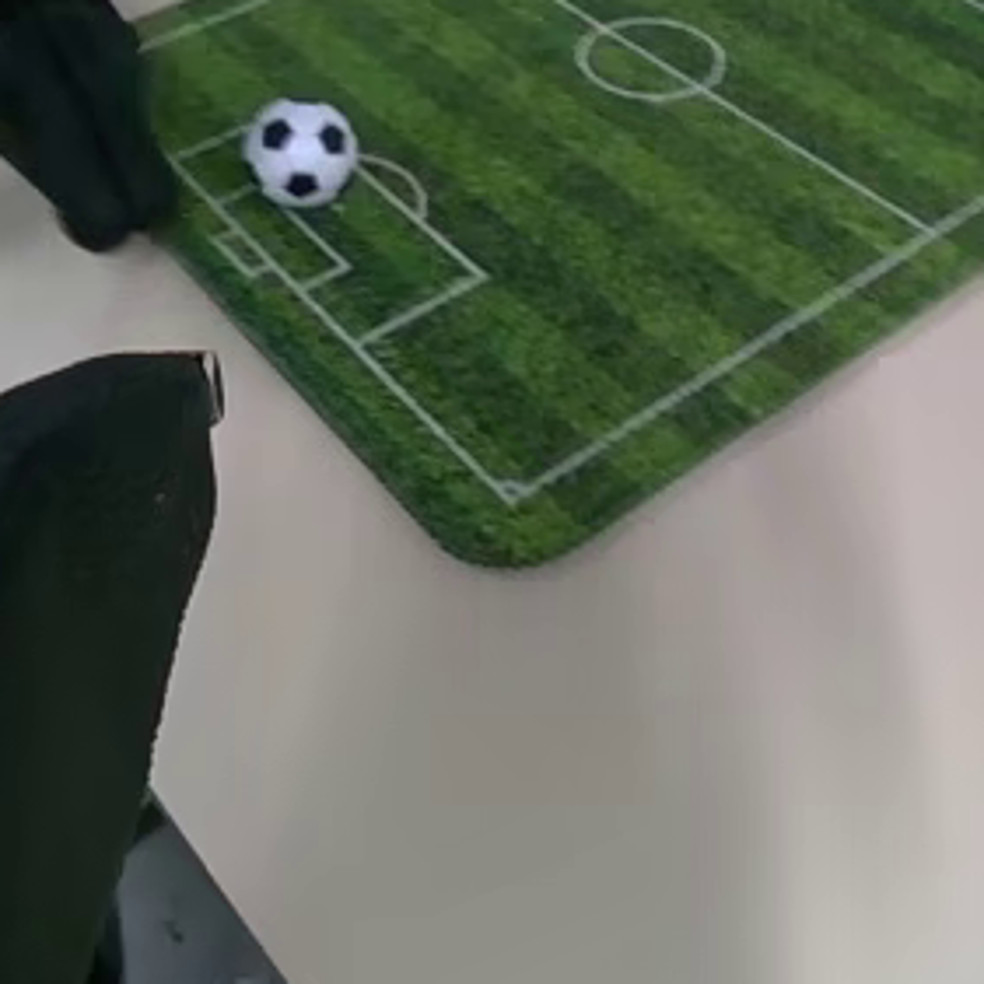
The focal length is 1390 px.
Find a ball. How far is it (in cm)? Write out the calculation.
Pixel: (299, 145)
Opposite edges: (278, 103), (328, 203)
Span in pixels = sqrt((328 - 278)**2 + (203 - 103)**2) = 112 px
Physical span ~ 2.3 cm
Distance = focal length * physical span / span in pixels = 1390 * 2.3 / 112 = 28.5 cm
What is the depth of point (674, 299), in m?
0.261
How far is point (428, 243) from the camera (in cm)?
27.6
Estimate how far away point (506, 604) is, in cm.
21.2
